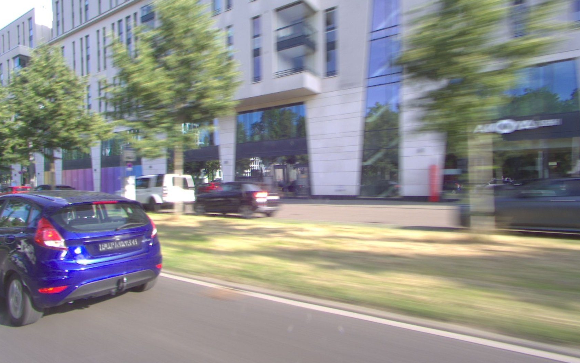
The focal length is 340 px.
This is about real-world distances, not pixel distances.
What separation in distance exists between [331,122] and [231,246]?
16.9 meters

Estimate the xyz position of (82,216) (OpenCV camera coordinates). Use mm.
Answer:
(-2298, 368, 3734)

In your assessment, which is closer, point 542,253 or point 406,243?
point 542,253

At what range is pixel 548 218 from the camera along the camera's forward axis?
8067mm

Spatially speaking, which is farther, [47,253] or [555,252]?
[555,252]

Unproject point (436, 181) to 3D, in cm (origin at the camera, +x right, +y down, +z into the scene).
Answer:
(863, 0, 1972)

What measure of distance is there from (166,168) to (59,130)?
16701 mm

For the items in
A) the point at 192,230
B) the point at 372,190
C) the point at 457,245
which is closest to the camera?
the point at 457,245

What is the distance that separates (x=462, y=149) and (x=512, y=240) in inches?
86.8

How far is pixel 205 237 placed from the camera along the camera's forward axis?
361 inches

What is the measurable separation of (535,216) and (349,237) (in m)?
4.60

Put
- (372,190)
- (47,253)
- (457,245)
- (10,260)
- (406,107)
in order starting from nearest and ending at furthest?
1. (47,253)
2. (10,260)
3. (457,245)
4. (406,107)
5. (372,190)

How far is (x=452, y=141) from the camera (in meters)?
7.43

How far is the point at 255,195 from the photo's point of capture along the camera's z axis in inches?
525

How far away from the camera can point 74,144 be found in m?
17.3

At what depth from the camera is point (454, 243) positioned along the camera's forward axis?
726cm

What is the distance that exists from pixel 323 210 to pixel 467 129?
10057mm

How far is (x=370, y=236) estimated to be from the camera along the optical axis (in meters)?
8.44

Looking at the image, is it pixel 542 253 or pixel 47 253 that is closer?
pixel 47 253

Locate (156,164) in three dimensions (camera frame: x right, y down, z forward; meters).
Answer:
(-13.39, -1.63, 34.05)

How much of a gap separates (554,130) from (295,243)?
16.4 m

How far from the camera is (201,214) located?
14.7 m

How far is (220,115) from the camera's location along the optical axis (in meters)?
13.1
